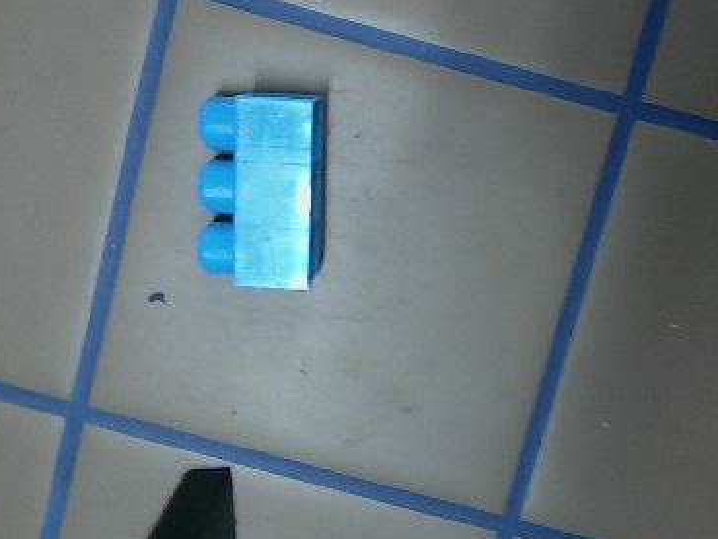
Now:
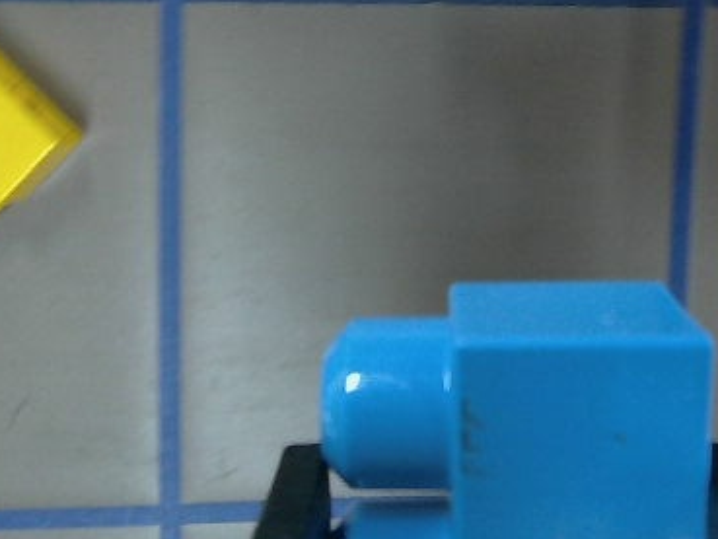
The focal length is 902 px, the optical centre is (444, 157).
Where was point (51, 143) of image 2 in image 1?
out of view
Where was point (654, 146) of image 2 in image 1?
out of view
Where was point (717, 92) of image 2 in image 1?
out of view
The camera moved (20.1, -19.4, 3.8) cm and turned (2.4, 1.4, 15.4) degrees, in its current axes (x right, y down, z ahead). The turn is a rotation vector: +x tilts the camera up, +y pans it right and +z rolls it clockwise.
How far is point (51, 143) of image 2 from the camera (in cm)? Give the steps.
In image 1: out of view, so can't triangulate
Depth by eye: about 38.1 cm
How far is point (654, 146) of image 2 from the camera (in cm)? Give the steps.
In image 1: out of view, so can't triangulate
Depth by eye: about 43.0 cm
